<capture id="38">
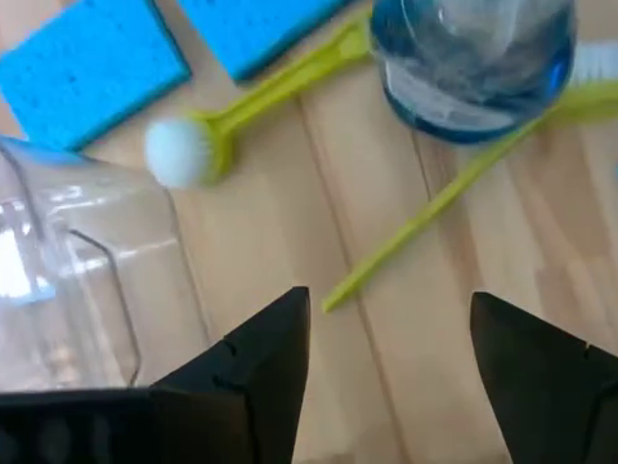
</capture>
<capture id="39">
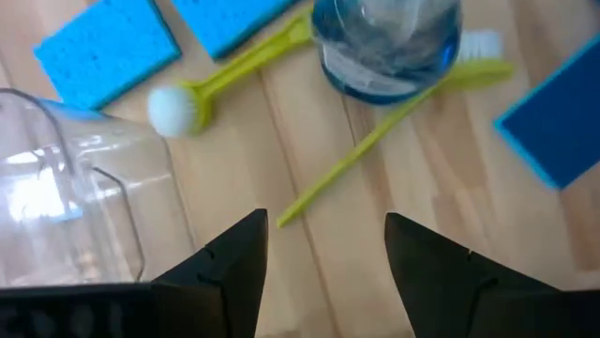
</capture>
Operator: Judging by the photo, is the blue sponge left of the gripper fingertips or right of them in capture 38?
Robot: left
